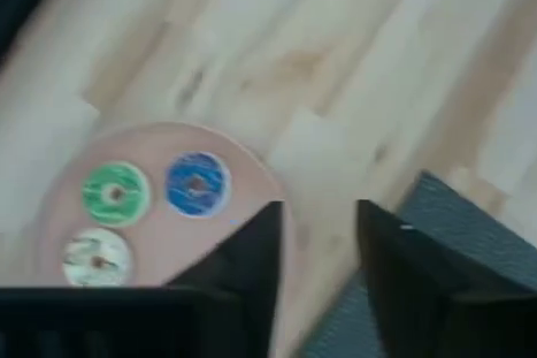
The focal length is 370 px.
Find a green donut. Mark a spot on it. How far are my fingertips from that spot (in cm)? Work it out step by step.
Where the fingertips would meet: at (322, 220), depth ≈ 11.0 cm
Green donut: at (115, 185), depth ≈ 27.4 cm
Ahead = object depth − fingertip depth = 27.4 − 11.0 = 16.4 cm
Right of the fingertips ≈ -13.7 cm
Down from the fingertips ≈ 0.4 cm
Distance = √(ahead² + right² + down²) = √(16.4² + (-13.7)² + 0.4²) = 21.4 cm
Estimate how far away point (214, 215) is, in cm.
28.8
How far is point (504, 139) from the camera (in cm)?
29.2
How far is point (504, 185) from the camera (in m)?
0.291
